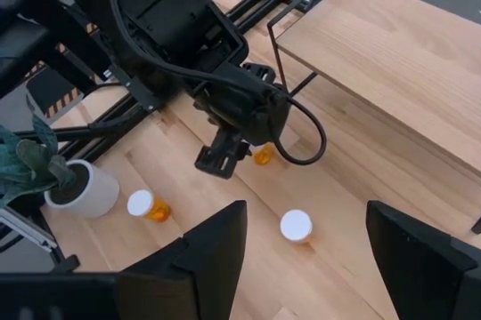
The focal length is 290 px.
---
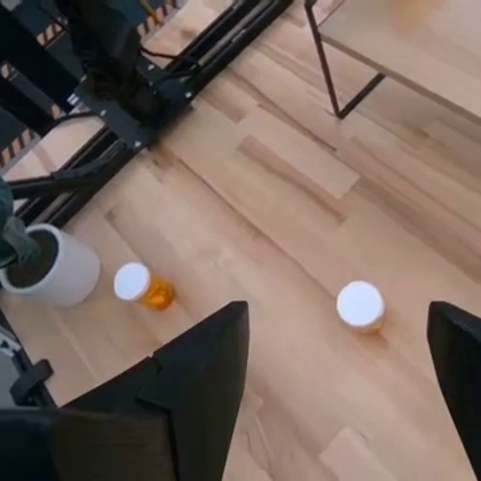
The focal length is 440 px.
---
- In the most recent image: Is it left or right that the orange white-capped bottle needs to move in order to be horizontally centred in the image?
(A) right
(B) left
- A
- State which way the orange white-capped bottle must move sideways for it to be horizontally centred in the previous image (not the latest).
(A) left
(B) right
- B
